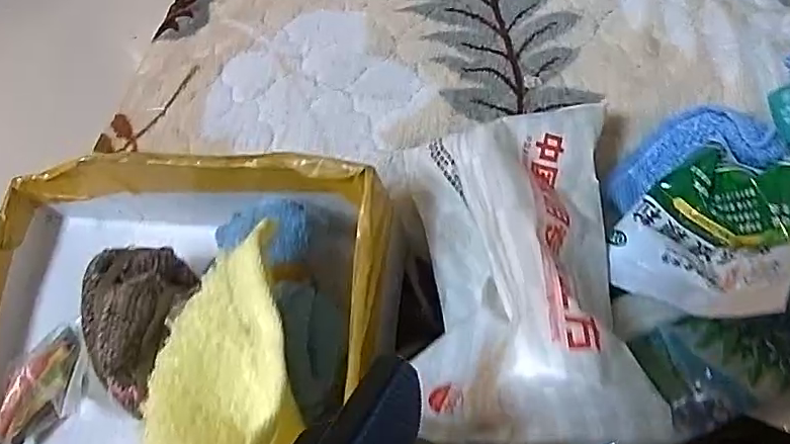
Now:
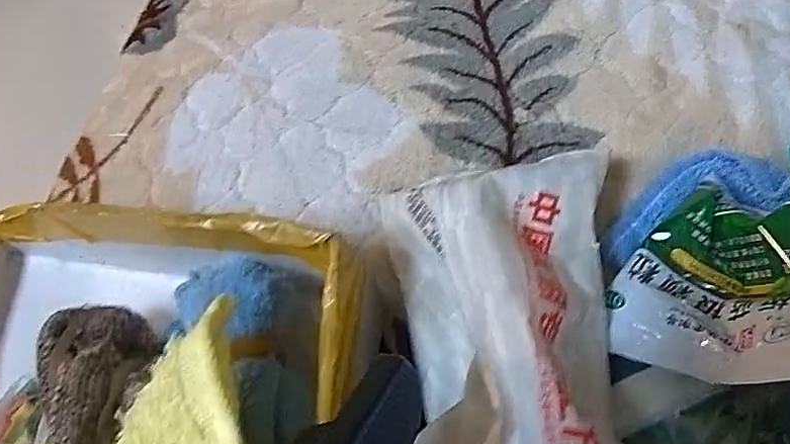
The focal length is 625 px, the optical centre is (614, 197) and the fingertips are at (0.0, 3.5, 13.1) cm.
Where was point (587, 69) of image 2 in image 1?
[588, 41]
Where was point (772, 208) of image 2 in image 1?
[764, 166]
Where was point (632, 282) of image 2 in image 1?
[635, 223]
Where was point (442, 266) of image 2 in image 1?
[460, 201]
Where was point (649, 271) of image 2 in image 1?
[651, 215]
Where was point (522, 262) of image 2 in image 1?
[531, 188]
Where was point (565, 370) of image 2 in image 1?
[568, 274]
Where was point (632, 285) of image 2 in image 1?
[635, 226]
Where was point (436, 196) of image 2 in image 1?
[454, 141]
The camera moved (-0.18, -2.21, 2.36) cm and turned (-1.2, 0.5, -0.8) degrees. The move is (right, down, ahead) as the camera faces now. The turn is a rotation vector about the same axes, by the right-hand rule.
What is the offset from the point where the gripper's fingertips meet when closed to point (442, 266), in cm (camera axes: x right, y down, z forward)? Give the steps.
Same point in image 1: (460, 201)
Lens distortion: small
Corrected for the turn = (460, 201) rotated by (1.2, -0.5, 0.8) degrees = (454, 186)
Shift in y = 186 - 266 = -80 px
Pixels from centre = 186 - 197 = -11 px
Depth = (focal length × move down - pixels from centre × move ahead) / shift = (625 × (-2.21) - (-11) × 2.36) / (-80) = (-1381.25 - (-25.96)) / (-80) = -1355.29 / (-80) = 16.9 cm
Right of the camera ≈ -4.8 cm
Down from the camera ≈ 1.9 cm
From the fingertips = (right, down, depth) - fingertips = (-4.8, 1.9, 16.9) - (0.0, 3.5, 13.1) = (-4.8, -1.6, 3.8) cm
Between the fingers? no
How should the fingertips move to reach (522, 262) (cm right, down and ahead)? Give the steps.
Same point in image 1: (531, 188)
Lens distortion: small
Corrected for the turn = (531, 188) rotated by (1.2, -0.5, 0.8) degrees = (526, 174)
Shift in y = 174 - 262 = -88 px
Pixels from centre = 174 - 197 = -23 px
Depth = (focal length × move down - pixels from centre × move ahead) / shift = (625 × (-2.21) - (-23) × 2.36) / (-88) = (-1381.25 - (-54.28)) / (-88) = -1326.97 / (-88) = 15.1 cm
Right of the camera = (x - centre x) × depth / focal length = (522 - 614) × 15.1 / 625 = -2.2 cm
Down from the camera = (y - centre y) × depth / focal length = (262 - 197) × 15.1 / 625 = 1.6 cm
From the fingertips = (right, down, depth) - fingertips = (-2.2, 1.6, 15.1) - (0.0, 3.5, 13.1) = (-2.2, -1.9, 2.0) cm
Between the fingers? no
